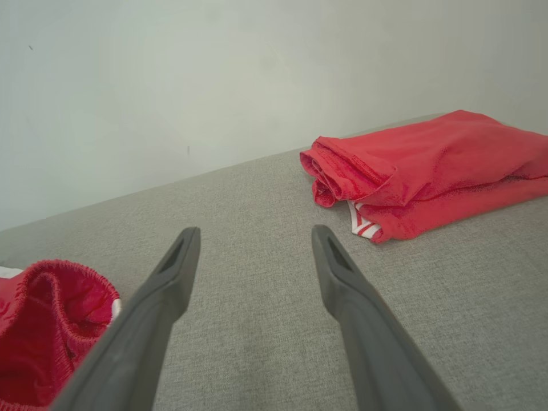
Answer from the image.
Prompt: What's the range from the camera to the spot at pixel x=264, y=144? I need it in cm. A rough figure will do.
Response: 58cm

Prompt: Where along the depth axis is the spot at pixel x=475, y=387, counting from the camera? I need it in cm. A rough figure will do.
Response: 12cm

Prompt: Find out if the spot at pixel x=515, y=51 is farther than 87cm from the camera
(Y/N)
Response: N

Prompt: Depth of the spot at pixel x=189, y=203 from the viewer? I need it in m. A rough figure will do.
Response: 0.33m

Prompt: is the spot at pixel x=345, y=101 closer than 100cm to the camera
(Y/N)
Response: Y

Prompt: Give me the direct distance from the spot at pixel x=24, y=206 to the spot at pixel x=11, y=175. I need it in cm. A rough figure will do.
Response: 7cm

